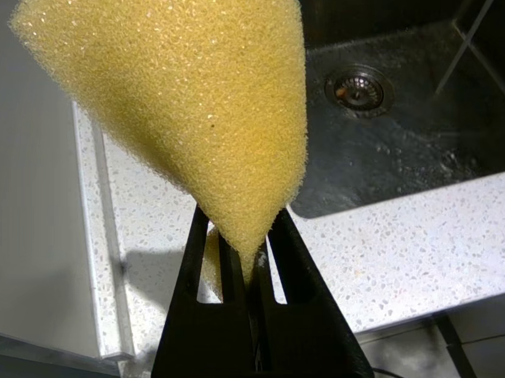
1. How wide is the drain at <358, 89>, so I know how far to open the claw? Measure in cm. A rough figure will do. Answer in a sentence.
The breadth of the drain at <358, 89> is about 11 cm.
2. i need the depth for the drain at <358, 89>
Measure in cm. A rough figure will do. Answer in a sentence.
The drain at <358, 89> has a depth from the camera of 69 cm.
